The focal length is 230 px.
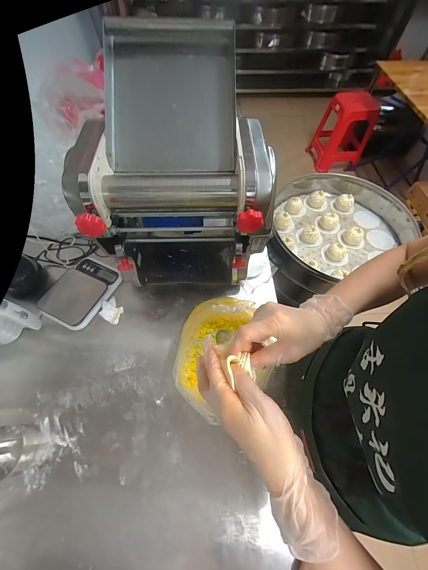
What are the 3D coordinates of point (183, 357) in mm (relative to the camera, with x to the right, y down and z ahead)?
(-70, 167, 524)

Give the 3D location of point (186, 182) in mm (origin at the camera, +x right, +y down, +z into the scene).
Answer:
(-51, -186, 414)

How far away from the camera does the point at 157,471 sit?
0.47 m

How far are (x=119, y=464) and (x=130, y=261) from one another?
44.6cm

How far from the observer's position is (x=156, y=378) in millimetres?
555

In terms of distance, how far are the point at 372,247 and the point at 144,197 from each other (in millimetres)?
848

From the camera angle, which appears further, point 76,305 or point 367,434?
point 76,305

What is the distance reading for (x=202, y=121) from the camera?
0.68 metres

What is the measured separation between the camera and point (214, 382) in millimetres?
258

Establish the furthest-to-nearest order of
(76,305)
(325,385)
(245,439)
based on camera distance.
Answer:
(76,305) > (325,385) > (245,439)

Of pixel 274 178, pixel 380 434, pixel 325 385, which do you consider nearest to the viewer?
pixel 380 434

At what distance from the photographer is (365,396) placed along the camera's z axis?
0.886 ft

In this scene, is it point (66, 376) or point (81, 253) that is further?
point (81, 253)

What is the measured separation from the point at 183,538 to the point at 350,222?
1048mm

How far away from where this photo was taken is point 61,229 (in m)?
0.71

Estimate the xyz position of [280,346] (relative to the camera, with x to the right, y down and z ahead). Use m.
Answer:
(0.079, 0.073, 0.270)

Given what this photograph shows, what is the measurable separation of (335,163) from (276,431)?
229.8 cm

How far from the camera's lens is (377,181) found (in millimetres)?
2216

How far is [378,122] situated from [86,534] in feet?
9.02

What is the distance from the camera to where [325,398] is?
381 millimetres

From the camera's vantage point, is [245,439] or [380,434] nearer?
[245,439]

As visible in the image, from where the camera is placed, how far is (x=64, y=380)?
0.55 meters

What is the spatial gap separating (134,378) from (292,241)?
25.27 inches
